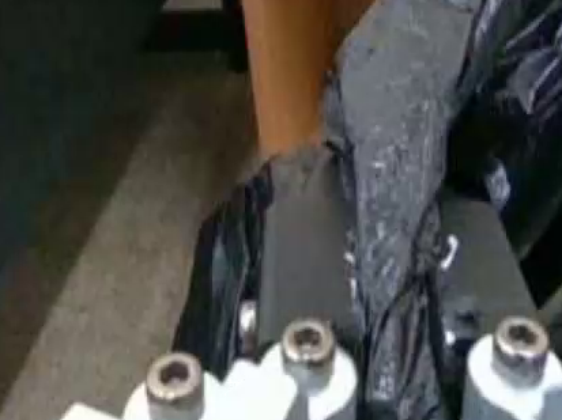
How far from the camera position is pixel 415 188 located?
0.367 ft

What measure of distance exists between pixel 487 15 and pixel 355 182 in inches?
1.57

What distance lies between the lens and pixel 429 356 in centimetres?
10.1

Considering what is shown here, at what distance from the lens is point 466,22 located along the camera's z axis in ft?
0.418

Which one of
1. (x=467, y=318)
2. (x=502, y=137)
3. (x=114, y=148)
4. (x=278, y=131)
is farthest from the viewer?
(x=114, y=148)

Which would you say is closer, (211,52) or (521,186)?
(521,186)

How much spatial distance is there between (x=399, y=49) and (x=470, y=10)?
0.62 inches

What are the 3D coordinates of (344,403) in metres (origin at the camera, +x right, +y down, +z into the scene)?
(0.009, 0.020, 0.091)

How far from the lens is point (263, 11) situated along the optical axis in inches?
19.87

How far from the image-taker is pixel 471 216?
119 millimetres

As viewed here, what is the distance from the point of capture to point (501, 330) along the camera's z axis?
0.092 metres

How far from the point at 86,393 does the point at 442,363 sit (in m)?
0.535

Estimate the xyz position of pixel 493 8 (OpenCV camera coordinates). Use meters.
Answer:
(0.042, -0.030, 0.130)

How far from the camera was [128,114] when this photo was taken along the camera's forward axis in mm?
877

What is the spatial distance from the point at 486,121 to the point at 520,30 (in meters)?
0.017

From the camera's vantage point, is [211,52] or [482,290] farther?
[211,52]

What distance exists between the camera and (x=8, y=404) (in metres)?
0.593

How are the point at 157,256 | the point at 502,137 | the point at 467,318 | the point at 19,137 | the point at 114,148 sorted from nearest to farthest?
1. the point at 467,318
2. the point at 502,137
3. the point at 19,137
4. the point at 157,256
5. the point at 114,148

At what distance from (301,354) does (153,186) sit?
69.4cm

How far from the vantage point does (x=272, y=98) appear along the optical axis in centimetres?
54.0

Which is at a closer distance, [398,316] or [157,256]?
[398,316]

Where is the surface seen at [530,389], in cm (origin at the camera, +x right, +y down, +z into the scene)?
(3.4, 1.8, 9.0)
